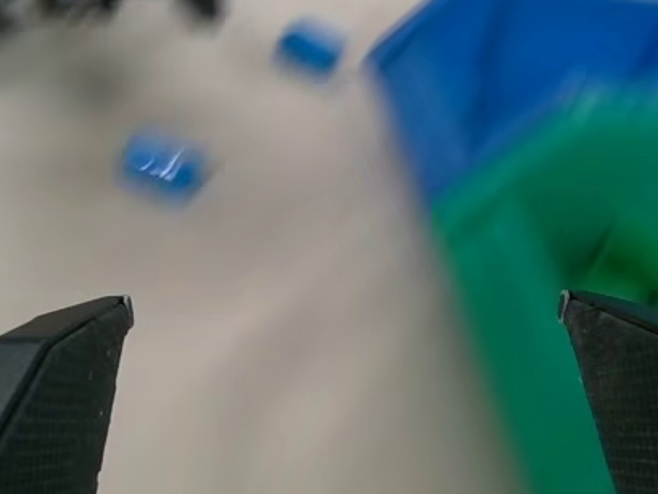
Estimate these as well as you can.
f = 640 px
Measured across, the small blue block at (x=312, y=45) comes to 3.5 cm.
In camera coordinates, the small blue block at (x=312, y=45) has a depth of 35.3 cm.
